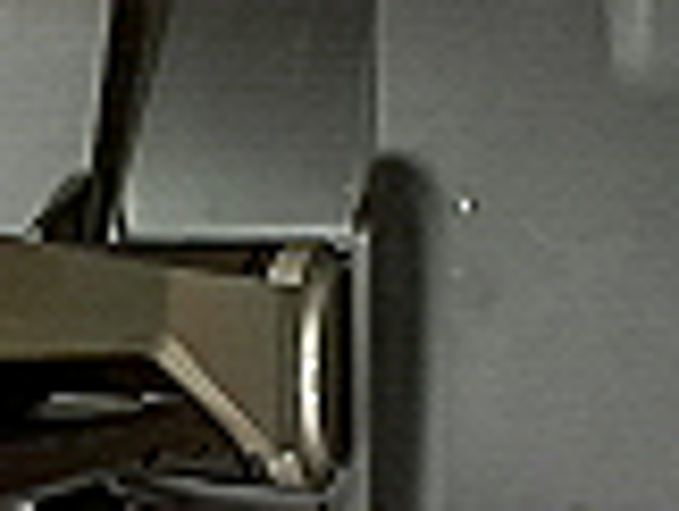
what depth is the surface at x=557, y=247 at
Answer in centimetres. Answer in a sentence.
The camera is 39.8 centimeters from the surface at x=557, y=247.

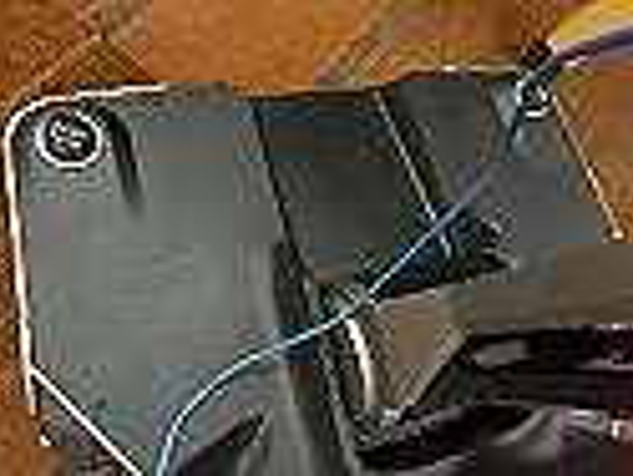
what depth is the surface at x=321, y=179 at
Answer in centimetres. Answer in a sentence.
The camera is 50.8 centimeters from the surface at x=321, y=179.

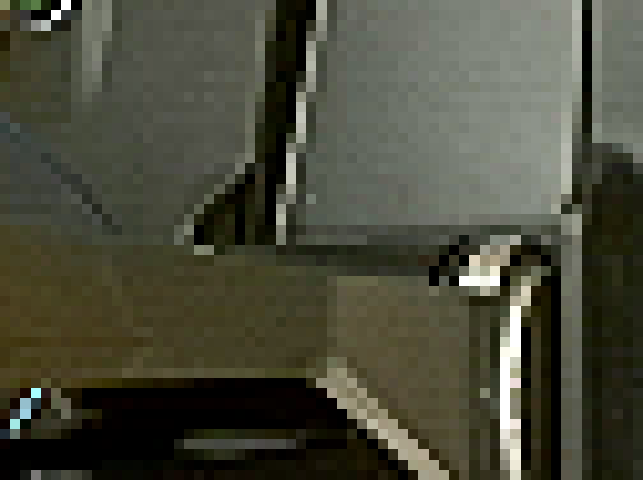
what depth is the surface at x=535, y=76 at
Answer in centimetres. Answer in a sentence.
The camera is 47.0 centimeters from the surface at x=535, y=76.

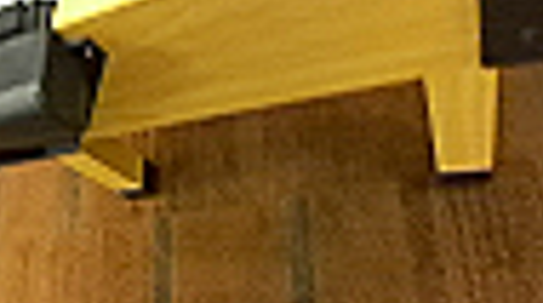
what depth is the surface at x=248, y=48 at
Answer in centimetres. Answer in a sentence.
The camera is 32.9 centimeters from the surface at x=248, y=48.

